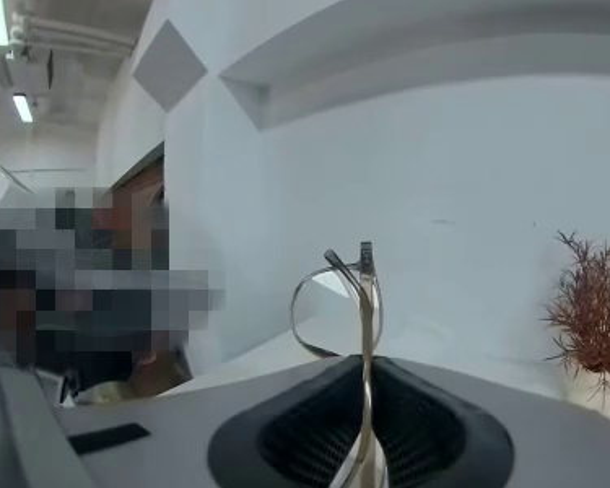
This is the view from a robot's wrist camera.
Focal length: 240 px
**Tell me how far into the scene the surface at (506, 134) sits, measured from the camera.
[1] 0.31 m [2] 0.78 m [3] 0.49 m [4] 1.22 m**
1

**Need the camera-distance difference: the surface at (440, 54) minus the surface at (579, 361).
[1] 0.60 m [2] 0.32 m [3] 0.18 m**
3

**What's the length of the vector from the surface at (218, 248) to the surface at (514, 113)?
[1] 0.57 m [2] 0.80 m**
2

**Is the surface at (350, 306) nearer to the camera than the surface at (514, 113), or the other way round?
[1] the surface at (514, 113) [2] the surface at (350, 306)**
1

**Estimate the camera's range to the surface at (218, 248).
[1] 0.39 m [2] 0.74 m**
2

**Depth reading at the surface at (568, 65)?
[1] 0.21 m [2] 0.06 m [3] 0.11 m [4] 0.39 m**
1

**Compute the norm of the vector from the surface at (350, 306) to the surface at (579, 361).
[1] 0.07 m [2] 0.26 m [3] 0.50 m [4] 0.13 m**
3

